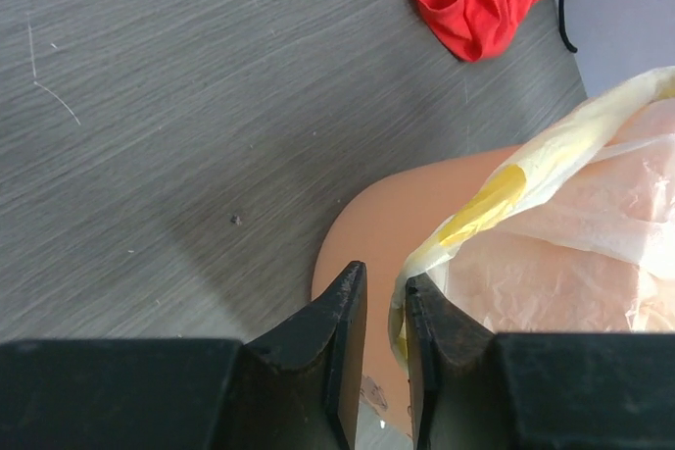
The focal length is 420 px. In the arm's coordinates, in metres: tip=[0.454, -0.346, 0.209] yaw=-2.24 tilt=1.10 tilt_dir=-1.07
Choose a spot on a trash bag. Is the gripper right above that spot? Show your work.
Trash bag: at (614, 234)
Going straight down, the gripper lands at: (224, 260)
Offset right in the picture ≈ 0.080 m
Offset up in the picture ≈ 0.012 m
Picture right, in the arm's axes = (cos(yaw), sin(yaw)) = (cos(-2.24), sin(-2.24)) = (-0.620, -0.784)
Picture up, in the arm's axes = (-sin(yaw), cos(yaw)) = (0.784, -0.620)
Move = offset right · picture right + offset up · picture up = 0.080 · (-0.620, -0.784) + 0.012 · (0.784, -0.620) = (-0.040, -0.070) m
Target = tip + move = (0.454, -0.346) + (-0.040, -0.070) = (0.414, -0.416) m
Length of the move = √((-0.040)² + (-0.070)²) = 0.081 m
Lined up (within 0.02 m)? 0.081 ≥ 0.02, so no
